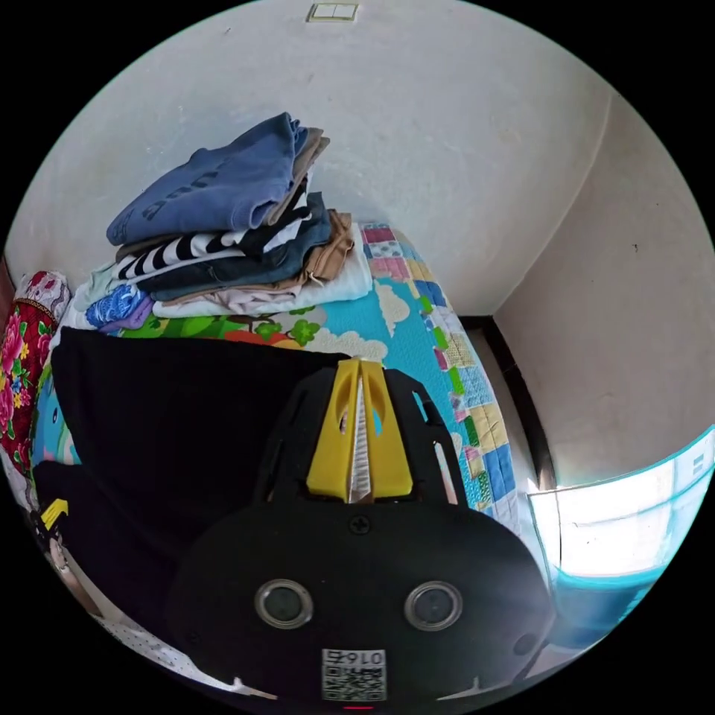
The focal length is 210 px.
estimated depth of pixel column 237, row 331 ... 40.9 cm
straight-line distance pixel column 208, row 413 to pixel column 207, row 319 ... 27.5 cm
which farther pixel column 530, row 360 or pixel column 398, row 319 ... Pixel column 530, row 360
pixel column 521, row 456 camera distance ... 114.5 cm
